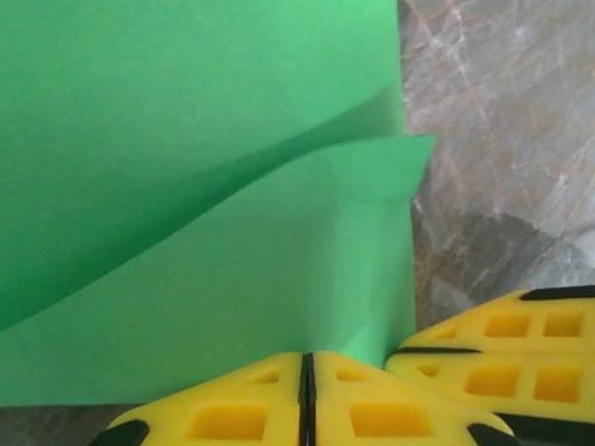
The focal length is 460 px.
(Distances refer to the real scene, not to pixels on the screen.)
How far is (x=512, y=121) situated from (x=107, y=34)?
0.102 meters

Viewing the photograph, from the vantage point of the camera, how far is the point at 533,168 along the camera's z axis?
134 mm

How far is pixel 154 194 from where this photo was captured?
0.065 m

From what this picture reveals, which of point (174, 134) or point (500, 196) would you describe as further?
point (500, 196)

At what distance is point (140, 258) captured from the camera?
0.217 ft

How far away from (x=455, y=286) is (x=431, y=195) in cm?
3.5

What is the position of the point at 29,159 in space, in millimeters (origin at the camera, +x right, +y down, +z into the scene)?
(-32, -8, 54)

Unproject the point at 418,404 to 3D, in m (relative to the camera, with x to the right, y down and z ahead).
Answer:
(0.018, 0.027, 0.069)

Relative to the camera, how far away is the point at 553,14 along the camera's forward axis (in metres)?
0.113

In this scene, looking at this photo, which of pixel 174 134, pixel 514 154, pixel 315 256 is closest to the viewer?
pixel 174 134

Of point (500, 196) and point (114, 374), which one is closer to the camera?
point (114, 374)

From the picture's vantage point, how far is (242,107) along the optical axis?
6.8 centimetres

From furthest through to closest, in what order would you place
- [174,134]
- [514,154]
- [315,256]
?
1. [514,154]
2. [315,256]
3. [174,134]

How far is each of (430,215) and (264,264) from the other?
0.162 feet

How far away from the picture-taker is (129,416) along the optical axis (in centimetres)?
6.6

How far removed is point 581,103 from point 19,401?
158 millimetres

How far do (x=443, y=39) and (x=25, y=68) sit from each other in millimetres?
77

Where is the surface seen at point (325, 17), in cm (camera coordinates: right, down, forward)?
(0.4, -3.2, 7.0)

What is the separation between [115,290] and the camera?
6.5 cm

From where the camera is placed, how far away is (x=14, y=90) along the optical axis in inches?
1.99

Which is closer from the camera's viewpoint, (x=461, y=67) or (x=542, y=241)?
(x=461, y=67)

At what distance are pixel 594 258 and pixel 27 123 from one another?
0.208 m

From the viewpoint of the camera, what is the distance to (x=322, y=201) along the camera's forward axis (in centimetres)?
8.2
